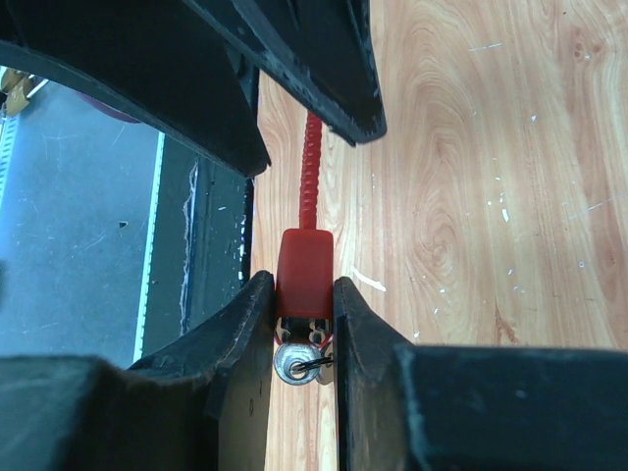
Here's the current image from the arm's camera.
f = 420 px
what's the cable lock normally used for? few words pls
securing a bike or other belongings
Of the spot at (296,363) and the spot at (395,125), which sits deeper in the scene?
The spot at (395,125).
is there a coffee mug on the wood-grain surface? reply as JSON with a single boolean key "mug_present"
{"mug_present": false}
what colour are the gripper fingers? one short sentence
The gripper fingers are black.
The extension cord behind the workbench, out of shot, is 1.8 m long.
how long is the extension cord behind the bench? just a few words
1.8 m long
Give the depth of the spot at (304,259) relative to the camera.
Approximately 13.2 centimeters.
